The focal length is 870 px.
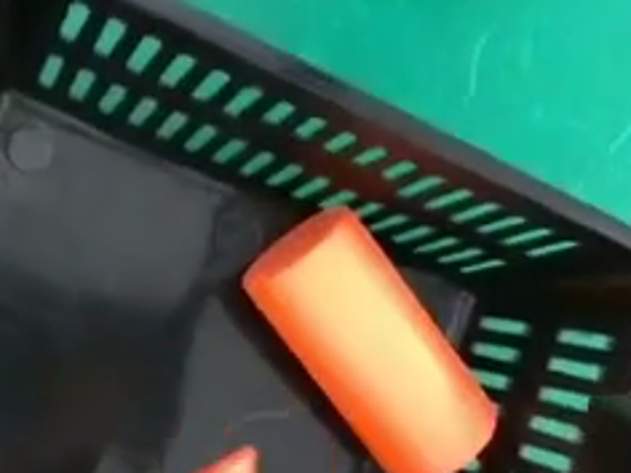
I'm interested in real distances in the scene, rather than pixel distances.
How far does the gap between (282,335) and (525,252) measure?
2.38 inches

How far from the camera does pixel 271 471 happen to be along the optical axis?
22.2cm

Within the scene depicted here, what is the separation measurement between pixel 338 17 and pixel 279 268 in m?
0.078

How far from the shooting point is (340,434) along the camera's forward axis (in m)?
0.231

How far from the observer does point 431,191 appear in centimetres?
19.8

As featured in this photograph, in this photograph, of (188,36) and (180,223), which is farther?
(180,223)

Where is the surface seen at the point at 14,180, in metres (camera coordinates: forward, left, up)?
(0.198, 0.071, 0.013)

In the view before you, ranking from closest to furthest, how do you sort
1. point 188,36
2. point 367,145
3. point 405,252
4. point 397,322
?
point 188,36, point 367,145, point 397,322, point 405,252

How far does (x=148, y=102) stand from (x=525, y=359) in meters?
0.110

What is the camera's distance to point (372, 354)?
0.206 meters

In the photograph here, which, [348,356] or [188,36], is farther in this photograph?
[348,356]

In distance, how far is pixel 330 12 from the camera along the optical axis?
0.782 feet

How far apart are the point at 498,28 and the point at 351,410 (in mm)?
121

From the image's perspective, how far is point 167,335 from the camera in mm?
213

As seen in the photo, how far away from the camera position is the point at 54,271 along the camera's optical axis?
20.6 cm

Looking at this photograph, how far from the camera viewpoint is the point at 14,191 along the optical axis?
199 mm

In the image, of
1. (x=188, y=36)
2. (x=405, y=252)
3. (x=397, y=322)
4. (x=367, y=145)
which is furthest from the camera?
(x=405, y=252)

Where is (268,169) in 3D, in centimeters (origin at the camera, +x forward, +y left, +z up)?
(20.7, 1.2, 1.6)

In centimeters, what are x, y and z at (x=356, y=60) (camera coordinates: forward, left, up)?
(24.2, -1.0, 4.8)

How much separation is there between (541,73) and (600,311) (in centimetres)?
8.9

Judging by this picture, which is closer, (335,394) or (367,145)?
(367,145)

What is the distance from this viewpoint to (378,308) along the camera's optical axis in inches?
8.14

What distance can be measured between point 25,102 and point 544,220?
0.392 ft
